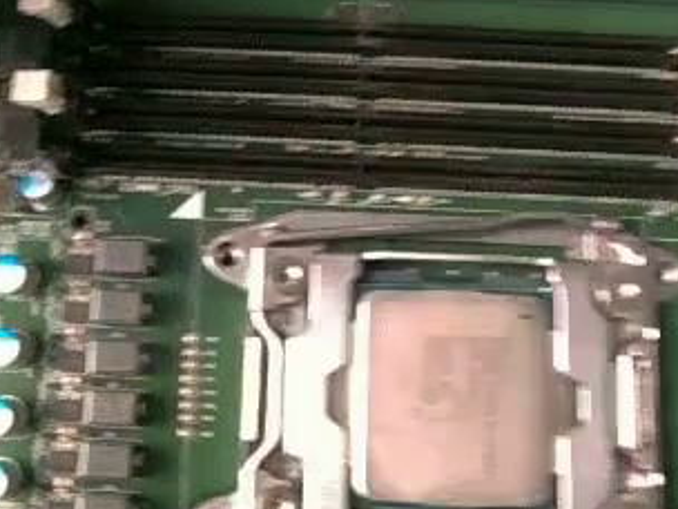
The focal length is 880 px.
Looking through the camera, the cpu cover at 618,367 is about 184 millimeters away.
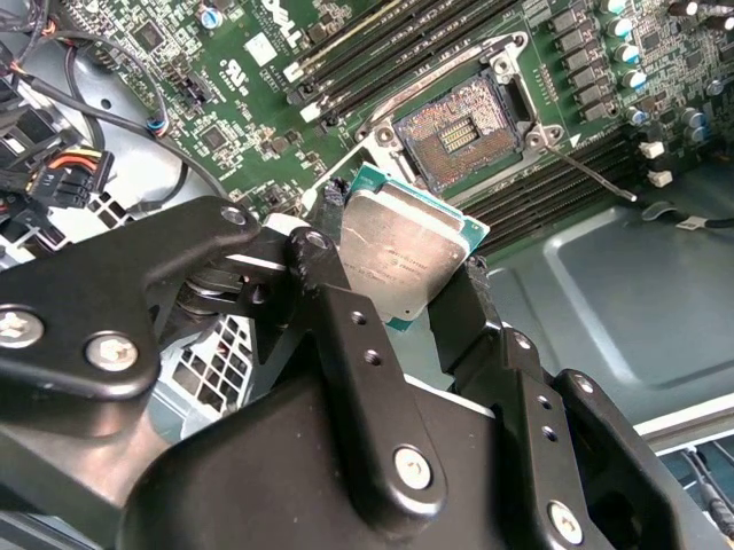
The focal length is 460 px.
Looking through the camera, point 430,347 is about 282 millimeters away.
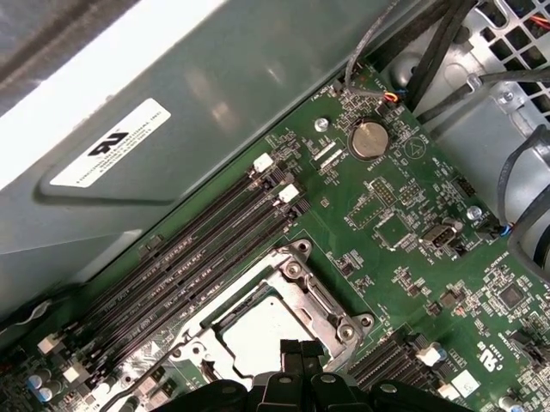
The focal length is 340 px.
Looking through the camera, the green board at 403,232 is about 194 millimeters away.
